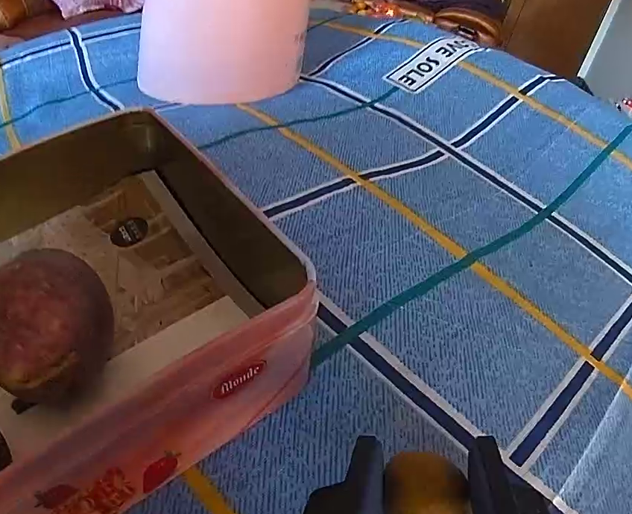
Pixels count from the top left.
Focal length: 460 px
Okay, the spot at pixel column 138, row 430 versus the spot at pixel column 124, row 127: which one's closer to the camera?
[A] the spot at pixel column 124, row 127
[B] the spot at pixel column 138, row 430
B
As seen in the photo, which lies farther from the camera: the spot at pixel column 367, row 289 or the spot at pixel column 220, row 500?
[A] the spot at pixel column 367, row 289
[B] the spot at pixel column 220, row 500
A
does the camera sit more than 170 in from the spot at pixel column 419, row 7
[A] No
[B] Yes
A
